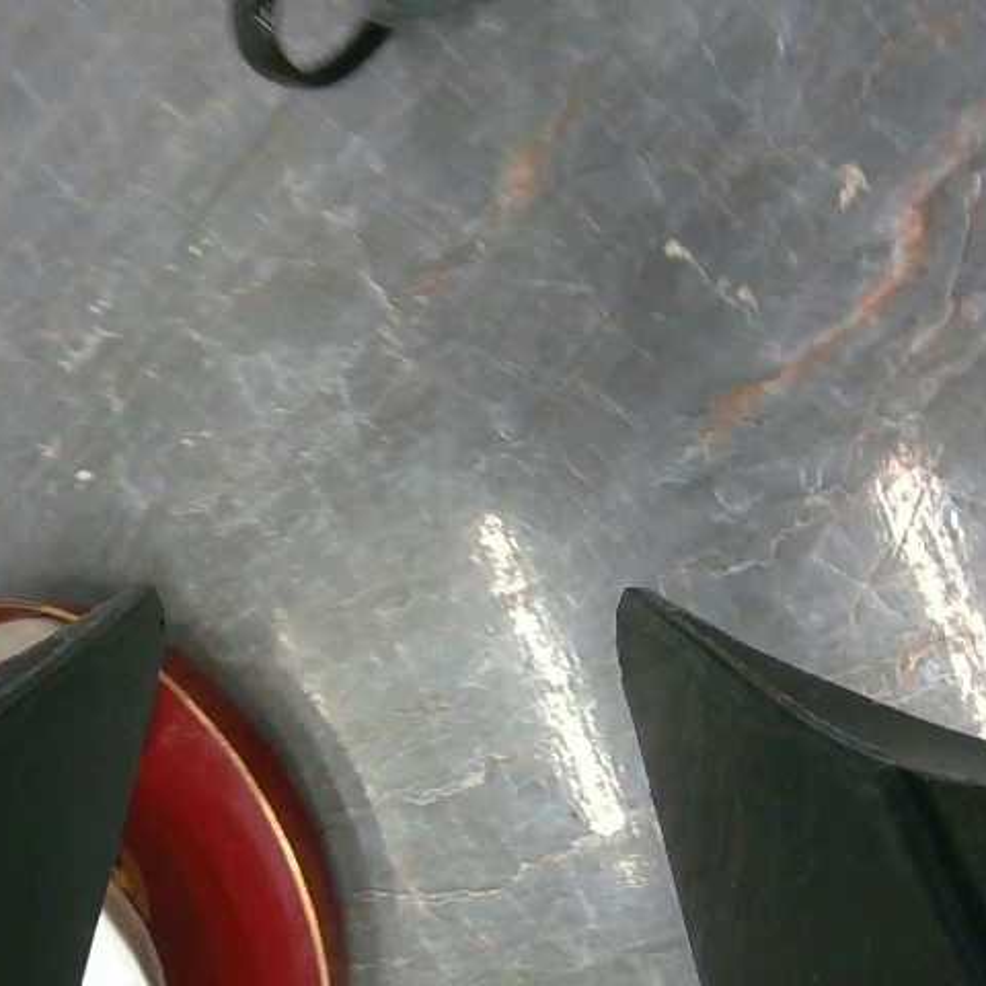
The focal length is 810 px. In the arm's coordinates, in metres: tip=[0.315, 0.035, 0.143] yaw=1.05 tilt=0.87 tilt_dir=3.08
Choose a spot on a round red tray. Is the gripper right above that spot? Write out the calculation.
Round red tray: at (222, 871)
Where the gripper would land: (576, 516)
Error right in the picture ≈ -0.156 m
Error up in the picture ≈ -0.168 m
Picture right, in the arm's axes = (cos(yaw), sin(yaw)) = (cos(1.05), sin(1.05)) = (0.498, 0.867)
Picture up, in the arm's axes = (-sin(yaw), cos(yaw)) = (-0.867, 0.498)
Move = error right * picture right + error up * picture up = -0.156 * (0.498, 0.867) + (-0.168) * (-0.867, 0.498) = (0.068, -0.219) m
Target = tip + move = (0.315, 0.035) + (0.068, -0.219) = (0.383, -0.184) m
Length of the move = sqrt(0.068^2 + (-0.219)^2) = 0.229 m
Lined up (within 0.02 m)? 0.229 >= 0.02, so no
